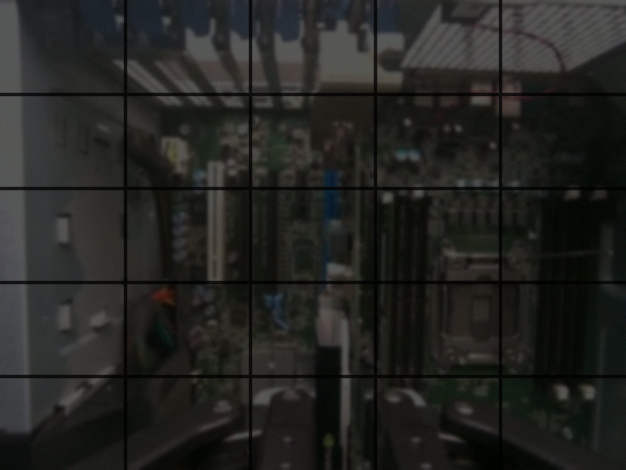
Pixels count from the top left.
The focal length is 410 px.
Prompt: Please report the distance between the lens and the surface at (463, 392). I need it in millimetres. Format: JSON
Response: {"estimate_mm": 308}

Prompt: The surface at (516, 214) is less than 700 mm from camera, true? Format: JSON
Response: {"estimate": true}

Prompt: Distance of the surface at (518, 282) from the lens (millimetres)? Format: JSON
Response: {"estimate_mm": 299}

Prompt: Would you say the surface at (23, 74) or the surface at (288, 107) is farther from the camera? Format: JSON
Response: {"estimate": "surface at (288, 107)"}

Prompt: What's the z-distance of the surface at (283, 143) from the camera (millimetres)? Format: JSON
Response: {"estimate_mm": 295}

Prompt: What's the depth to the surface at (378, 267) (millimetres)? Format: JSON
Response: {"estimate_mm": 298}

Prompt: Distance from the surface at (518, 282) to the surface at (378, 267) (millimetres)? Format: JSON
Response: {"estimate_mm": 106}

